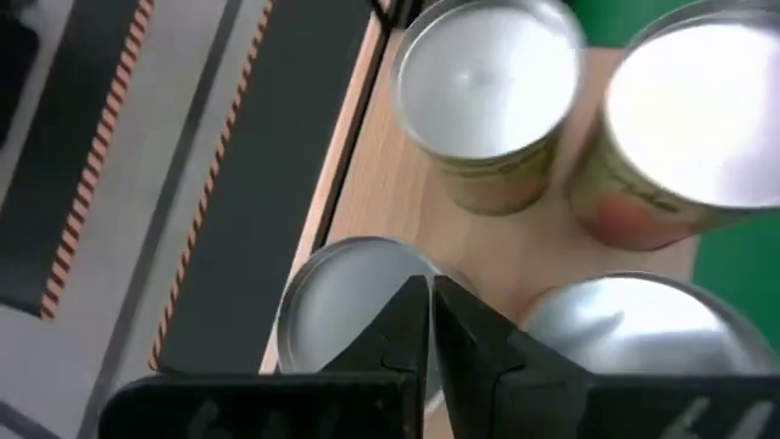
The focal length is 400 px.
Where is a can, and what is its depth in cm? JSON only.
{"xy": [489, 60], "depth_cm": 13.6}
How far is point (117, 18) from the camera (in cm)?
166.6
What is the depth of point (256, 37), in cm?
138.6
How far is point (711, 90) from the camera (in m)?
0.113
